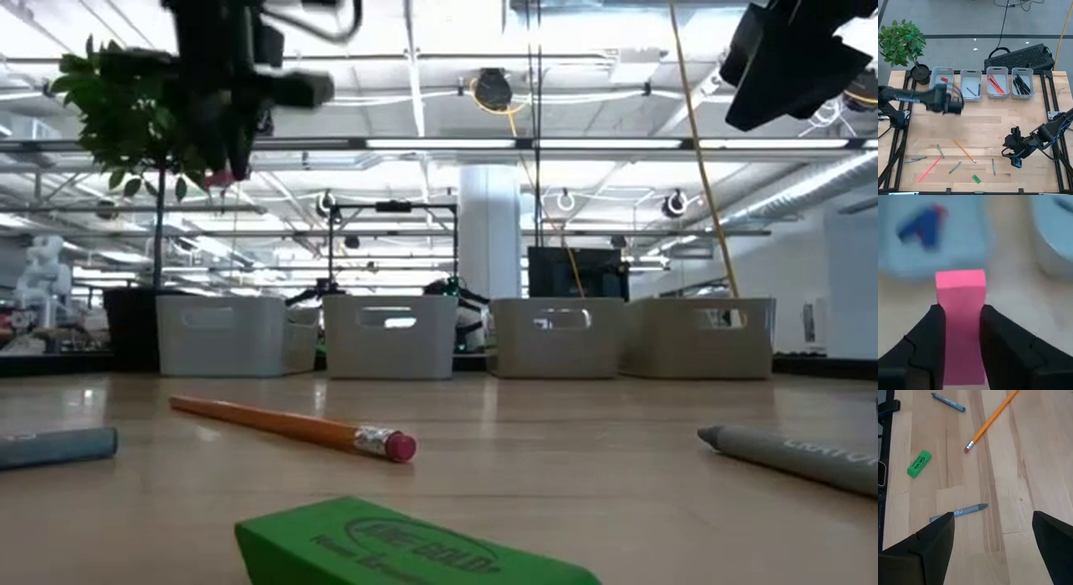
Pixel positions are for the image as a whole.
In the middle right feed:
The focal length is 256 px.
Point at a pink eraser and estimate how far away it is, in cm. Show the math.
Location: (962, 319)
Edges: (960, 271), (960, 384)
Apparent size = 384 - 271 = 113 px
Actual size: about 4.9 cm
Depth = focal length * actual size / apparent size = 256 * 4.9 / 113 = 11.1 cm
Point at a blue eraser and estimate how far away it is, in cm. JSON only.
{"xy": [923, 223], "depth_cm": 33.1}
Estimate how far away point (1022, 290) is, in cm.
28.7
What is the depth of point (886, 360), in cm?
6.2
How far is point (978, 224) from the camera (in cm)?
32.1
